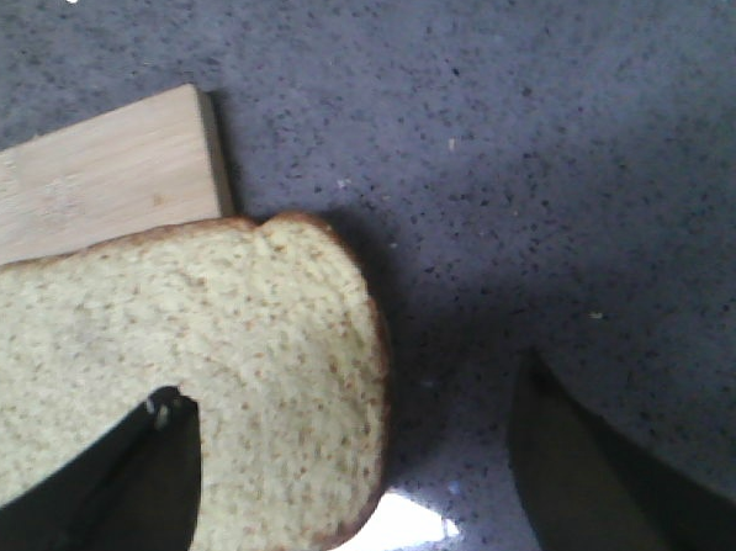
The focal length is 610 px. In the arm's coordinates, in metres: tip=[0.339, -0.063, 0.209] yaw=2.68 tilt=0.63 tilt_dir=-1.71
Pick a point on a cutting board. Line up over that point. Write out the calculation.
Cutting board: pixel (137, 168)
Where the gripper would land: (417, 415)
Offset right in the picture ~ -0.099 m
Offset up in the picture ~ 0.094 m
Picture right, in the arm's axes = (cos(yaw), sin(yaw)) = (cos(2.68), sin(2.68)) = (-0.895, 0.445)
Picture up, in the arm's axes = (-sin(yaw), cos(yaw)) = (-0.445, -0.895)
Move = offset right * picture right + offset up * picture up = -0.099 * (-0.895, 0.445) + 0.094 * (-0.445, -0.895) = (0.047, -0.128) m
New position = tip + move = (0.339, -0.063) + (0.047, -0.128) = (0.386, -0.191) m
Length of the move = sqrt(0.047**2 + (-0.128)**2) = 0.136 m
Lined up already (within 0.02 m)? 0.136 >= 0.02, so no
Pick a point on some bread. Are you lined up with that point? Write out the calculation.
Bread: pixel (236, 311)
Where the gripper would land: (417, 415)
Offset right in the picture ~ -0.053 m
Offset up in the picture ~ 0.034 m
Picture right, in the arm's axes = (cos(yaw), sin(yaw)) = (cos(2.68), sin(2.68)) = (-0.895, 0.445)
Picture up, in the arm's axes = (-sin(yaw), cos(yaw)) = (-0.445, -0.895)
Move = offset right * picture right + offset up * picture up = -0.053 * (-0.895, 0.445) + 0.034 * (-0.445, -0.895) = (0.032, -0.054) m
New position = tip + move = (0.339, -0.063) + (0.032, -0.054) = (0.371, -0.117) m
Length of the move = sqrt(0.032**2 + (-0.054)**2) = 0.063 m
Lined up (within 0.02 m)? 0.063 >= 0.02, so no
